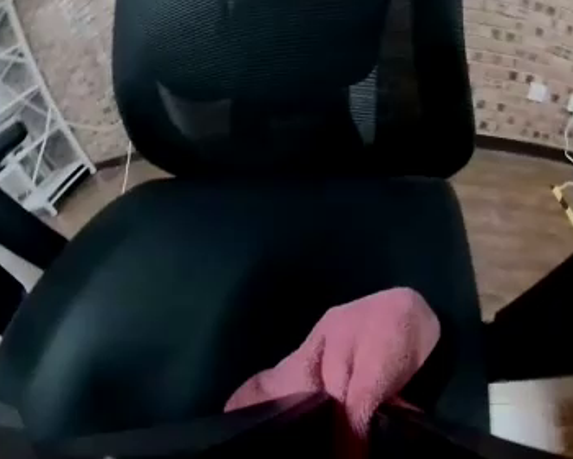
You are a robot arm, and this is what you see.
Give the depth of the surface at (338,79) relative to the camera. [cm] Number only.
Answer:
22.4
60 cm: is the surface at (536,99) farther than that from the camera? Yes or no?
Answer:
Yes.
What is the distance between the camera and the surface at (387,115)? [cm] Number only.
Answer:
22.7
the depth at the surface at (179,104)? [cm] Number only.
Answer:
31.7
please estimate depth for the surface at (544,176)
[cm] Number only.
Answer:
82.2
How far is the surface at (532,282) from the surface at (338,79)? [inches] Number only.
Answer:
32.0
